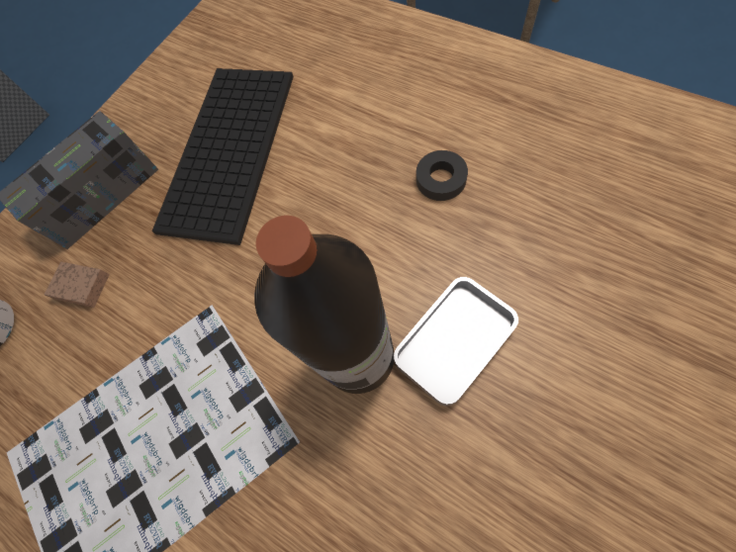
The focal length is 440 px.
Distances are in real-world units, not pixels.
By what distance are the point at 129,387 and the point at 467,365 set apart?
412 mm

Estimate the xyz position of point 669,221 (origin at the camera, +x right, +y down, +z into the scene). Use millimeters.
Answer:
(369, -67, 540)

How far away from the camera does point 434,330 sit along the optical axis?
0.517 m

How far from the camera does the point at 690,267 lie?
0.517 metres

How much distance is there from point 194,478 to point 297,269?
37.7 cm

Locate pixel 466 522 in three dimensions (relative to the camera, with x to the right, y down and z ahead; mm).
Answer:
(100, 251, 444)

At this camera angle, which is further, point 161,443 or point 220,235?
point 220,235

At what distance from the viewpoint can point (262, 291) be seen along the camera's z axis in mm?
278

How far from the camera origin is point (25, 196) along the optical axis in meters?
0.552

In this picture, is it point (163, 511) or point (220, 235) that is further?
point (220, 235)

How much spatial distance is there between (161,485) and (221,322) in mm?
193

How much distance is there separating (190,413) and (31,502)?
20.3 centimetres

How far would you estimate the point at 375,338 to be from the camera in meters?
0.342

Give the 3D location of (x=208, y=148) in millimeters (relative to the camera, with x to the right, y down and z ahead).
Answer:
(-238, -189, 643)

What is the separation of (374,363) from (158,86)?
62.6cm

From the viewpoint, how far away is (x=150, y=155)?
66.9 centimetres

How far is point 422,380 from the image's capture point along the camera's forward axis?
0.498 m

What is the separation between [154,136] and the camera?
683mm

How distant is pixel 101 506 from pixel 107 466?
42mm

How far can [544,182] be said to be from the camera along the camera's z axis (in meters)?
0.578
